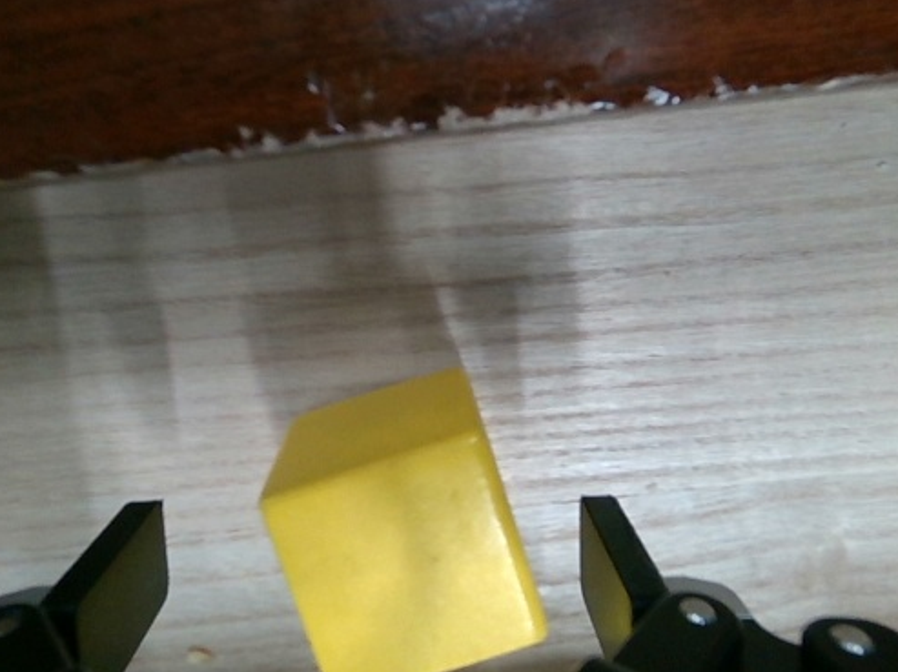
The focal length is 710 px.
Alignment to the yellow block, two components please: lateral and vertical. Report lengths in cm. Right by 0.4 cm, up by 1.1 cm
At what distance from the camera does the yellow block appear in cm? 14.3 cm
